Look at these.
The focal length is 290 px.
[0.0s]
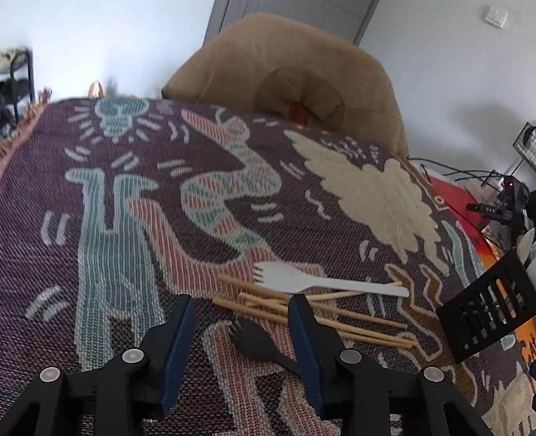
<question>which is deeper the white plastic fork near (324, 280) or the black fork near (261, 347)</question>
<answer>Looks like the white plastic fork.</answer>
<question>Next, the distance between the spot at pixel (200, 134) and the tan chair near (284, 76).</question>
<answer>They're about 33.2cm apart.</answer>
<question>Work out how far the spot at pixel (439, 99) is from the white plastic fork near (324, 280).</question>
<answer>Estimated: 113.9cm.</answer>
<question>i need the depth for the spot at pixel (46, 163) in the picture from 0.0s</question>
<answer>It's 22.8cm away.</answer>
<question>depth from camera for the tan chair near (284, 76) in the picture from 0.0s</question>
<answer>The camera is 57.9cm from the tan chair near (284, 76) in the picture from 0.0s.</answer>
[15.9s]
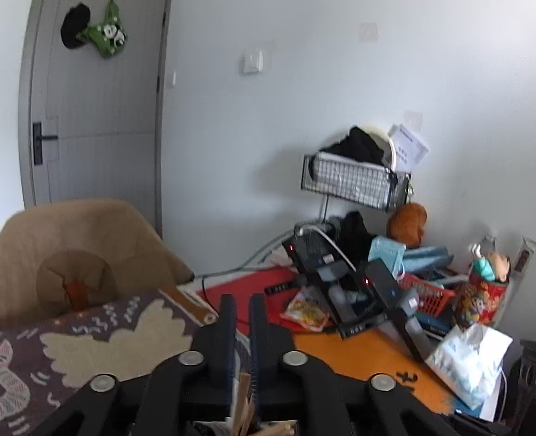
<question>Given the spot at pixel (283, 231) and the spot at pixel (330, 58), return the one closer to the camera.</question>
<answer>Should be the spot at pixel (330, 58).</answer>
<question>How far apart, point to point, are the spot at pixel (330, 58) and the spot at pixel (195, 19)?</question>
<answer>~90.6cm</answer>
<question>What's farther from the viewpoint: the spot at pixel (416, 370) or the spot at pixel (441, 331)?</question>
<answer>Probably the spot at pixel (441, 331).</answer>
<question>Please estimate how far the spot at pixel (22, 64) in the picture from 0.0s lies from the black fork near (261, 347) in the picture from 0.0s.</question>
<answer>My estimate is 174.1cm.</answer>
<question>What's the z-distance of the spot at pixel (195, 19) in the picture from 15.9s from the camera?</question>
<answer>That's 122.2cm.</answer>
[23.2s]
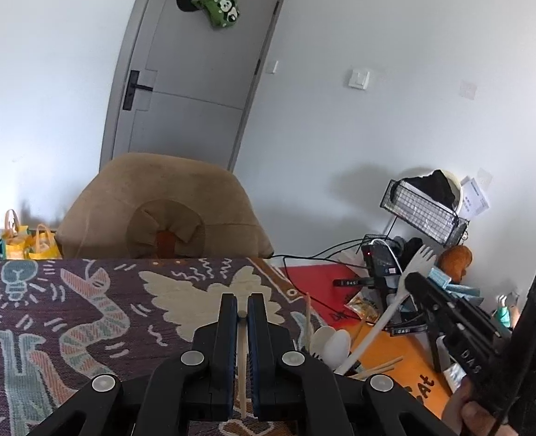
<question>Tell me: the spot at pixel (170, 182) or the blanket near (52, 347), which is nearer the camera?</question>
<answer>The blanket near (52, 347) is nearer the lens.</answer>
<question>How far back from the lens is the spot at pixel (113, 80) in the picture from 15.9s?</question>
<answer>Roughly 132.3cm.</answer>
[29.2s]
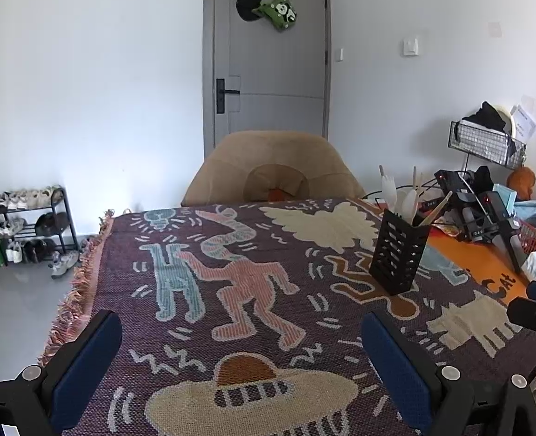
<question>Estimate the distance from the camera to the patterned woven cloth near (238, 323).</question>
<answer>Roughly 35.7cm.</answer>
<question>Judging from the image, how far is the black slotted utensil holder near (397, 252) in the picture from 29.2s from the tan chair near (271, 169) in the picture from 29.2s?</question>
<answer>Approximately 58.7cm.</answer>
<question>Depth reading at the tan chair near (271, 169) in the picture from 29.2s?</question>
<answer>The camera is 92.3cm from the tan chair near (271, 169) in the picture from 29.2s.</answer>
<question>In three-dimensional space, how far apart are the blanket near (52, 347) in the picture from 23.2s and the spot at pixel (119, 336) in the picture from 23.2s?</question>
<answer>They're about 10.8cm apart.</answer>
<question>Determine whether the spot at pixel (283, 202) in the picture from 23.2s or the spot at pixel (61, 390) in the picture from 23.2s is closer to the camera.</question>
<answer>The spot at pixel (61, 390) in the picture from 23.2s is closer to the camera.</answer>
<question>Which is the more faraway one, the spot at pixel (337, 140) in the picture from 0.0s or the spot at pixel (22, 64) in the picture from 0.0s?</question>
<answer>I'd go with the spot at pixel (22, 64) in the picture from 0.0s.</answer>
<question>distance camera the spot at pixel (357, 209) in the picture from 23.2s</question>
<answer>It's about 109.8cm away.</answer>
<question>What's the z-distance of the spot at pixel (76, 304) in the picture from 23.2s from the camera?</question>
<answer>About 37.6cm.</answer>
